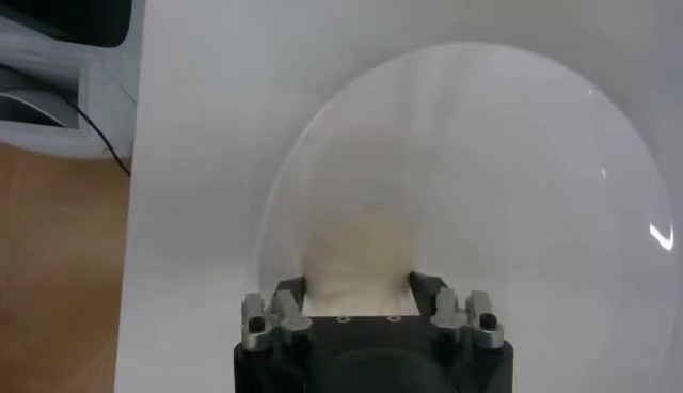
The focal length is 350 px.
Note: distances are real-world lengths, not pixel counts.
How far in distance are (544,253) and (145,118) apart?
303 mm

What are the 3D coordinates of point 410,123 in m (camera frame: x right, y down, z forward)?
(0.046, -0.055, 0.242)

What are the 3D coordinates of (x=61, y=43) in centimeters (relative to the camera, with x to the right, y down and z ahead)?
(-54.3, -30.7, 66.8)

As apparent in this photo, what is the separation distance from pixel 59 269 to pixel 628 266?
1.06 metres

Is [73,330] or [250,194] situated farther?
[73,330]

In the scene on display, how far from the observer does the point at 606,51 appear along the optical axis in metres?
0.28

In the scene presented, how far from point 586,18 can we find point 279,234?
0.29 meters

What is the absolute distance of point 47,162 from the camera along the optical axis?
811mm

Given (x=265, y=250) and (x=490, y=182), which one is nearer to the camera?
(x=265, y=250)

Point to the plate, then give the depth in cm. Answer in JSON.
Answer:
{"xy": [512, 160], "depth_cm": 26.0}

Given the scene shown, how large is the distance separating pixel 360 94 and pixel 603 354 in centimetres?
27.1

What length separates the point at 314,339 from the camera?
150 mm

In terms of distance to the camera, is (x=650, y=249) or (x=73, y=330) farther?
(x=73, y=330)

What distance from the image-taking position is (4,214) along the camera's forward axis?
810mm

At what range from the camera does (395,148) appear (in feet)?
0.81

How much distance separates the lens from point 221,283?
238mm

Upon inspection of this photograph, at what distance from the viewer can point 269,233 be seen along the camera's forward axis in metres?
0.22

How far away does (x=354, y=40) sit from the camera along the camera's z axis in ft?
0.82
